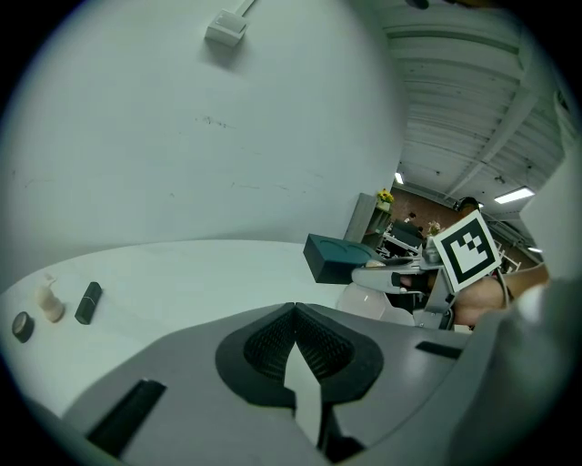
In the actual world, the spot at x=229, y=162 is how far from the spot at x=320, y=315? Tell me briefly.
Roughly 39.1cm.
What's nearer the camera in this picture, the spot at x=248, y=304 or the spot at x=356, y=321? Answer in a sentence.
The spot at x=356, y=321 is closest.
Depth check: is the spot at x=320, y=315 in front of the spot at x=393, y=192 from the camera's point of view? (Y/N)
Y
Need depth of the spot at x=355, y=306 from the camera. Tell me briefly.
Around 19.5cm.
